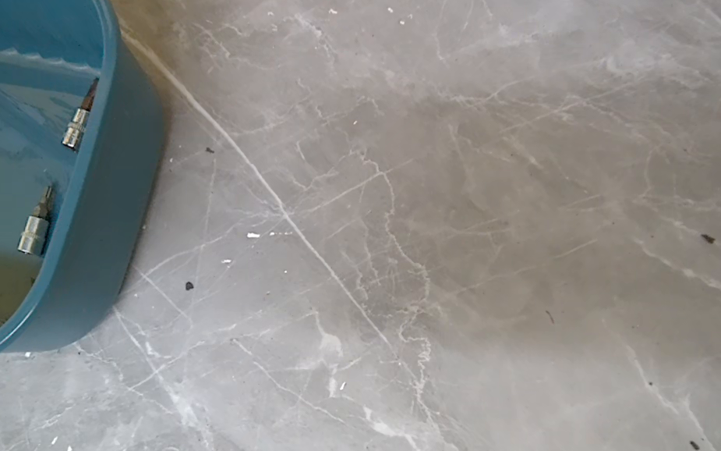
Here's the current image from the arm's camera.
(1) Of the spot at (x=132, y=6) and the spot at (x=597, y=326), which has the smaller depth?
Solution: The spot at (x=597, y=326).
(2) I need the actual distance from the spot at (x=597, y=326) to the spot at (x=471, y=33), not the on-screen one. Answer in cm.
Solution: 14 cm.
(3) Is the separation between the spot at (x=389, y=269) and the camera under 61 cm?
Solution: Yes.
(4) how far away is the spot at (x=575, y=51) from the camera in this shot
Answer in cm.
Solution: 26 cm.
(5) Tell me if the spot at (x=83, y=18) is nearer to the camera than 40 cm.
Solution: Yes.
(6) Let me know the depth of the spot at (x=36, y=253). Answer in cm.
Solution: 26 cm.
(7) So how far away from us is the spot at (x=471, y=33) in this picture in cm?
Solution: 27 cm.
